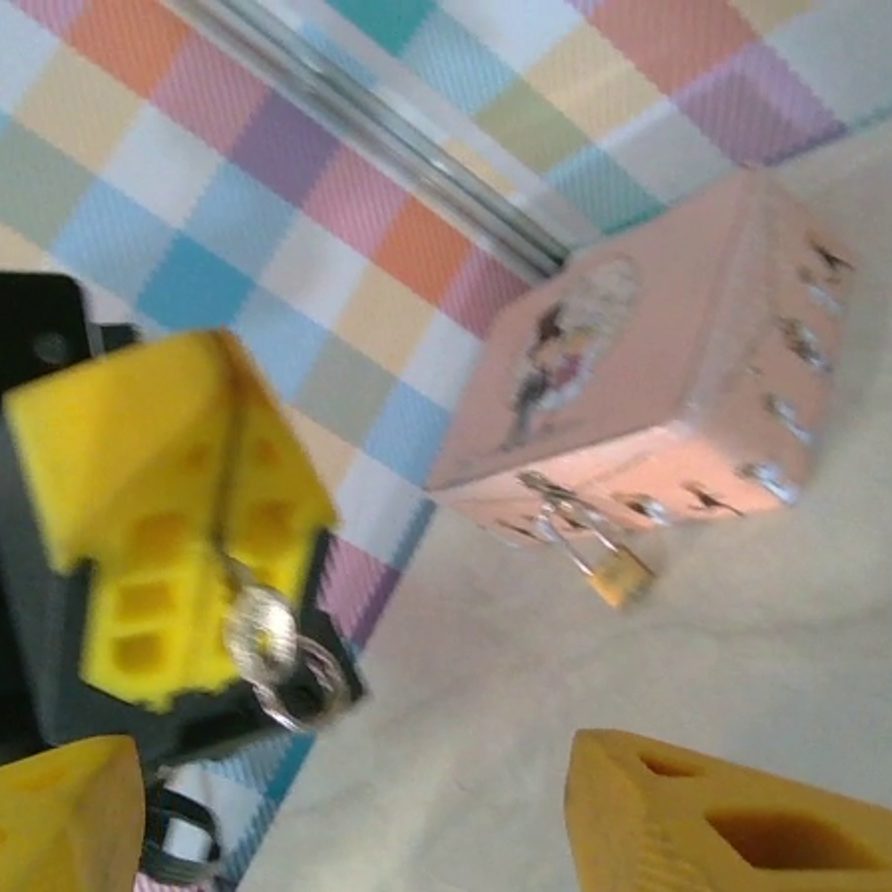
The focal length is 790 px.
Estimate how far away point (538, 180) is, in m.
0.77
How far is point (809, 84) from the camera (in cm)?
52.4
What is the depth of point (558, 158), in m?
0.72
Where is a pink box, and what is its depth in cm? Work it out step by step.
Pixel: (656, 379)
Edge pixels: (603, 512), (744, 170)
Apparent size = √((744 − 603)² + (512 − 170)²) = 370 px
Actual size ≈ 20.4 cm
Distance from the camera = focal length × actual size ÷ apparent size = 790 × 20.4 ÷ 370 = 43.6 cm
